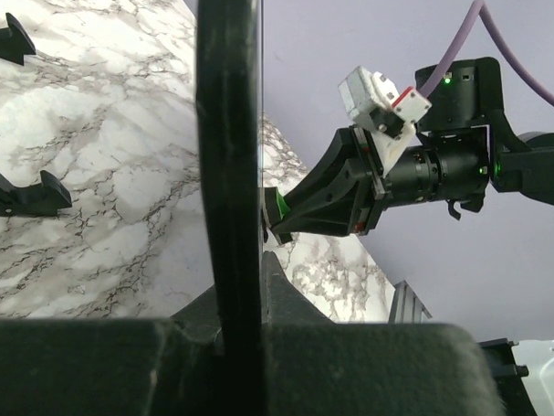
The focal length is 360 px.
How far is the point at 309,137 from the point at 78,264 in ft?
1.70

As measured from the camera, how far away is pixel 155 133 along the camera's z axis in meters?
0.38

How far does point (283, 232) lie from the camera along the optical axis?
1.223ft

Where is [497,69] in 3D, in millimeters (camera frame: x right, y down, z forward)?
(196, -123, 317)

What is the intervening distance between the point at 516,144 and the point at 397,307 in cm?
38.3

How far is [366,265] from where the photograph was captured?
2.033 ft

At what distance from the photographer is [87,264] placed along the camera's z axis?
0.802ft

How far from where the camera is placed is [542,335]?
63.0 cm

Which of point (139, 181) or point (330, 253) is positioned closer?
point (139, 181)

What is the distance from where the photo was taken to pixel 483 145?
32.9cm

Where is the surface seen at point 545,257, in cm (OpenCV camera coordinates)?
(45.0, 8.3, 59.4)

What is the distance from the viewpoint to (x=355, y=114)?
0.27 m

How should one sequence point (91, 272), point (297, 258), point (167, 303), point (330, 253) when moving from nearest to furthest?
1. point (91, 272)
2. point (167, 303)
3. point (297, 258)
4. point (330, 253)

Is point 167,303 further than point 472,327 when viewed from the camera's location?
No

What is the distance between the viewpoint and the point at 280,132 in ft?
2.30

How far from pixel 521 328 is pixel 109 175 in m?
0.72

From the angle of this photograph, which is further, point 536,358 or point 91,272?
point 536,358

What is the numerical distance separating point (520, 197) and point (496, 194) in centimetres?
3.6

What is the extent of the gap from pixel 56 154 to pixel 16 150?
0.088 ft

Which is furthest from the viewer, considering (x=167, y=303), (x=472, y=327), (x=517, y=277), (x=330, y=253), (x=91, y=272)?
(x=472, y=327)

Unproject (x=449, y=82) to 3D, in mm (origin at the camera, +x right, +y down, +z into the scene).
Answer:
(151, -109, 313)

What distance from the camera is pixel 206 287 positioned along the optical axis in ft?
1.04

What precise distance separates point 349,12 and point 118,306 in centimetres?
58.7
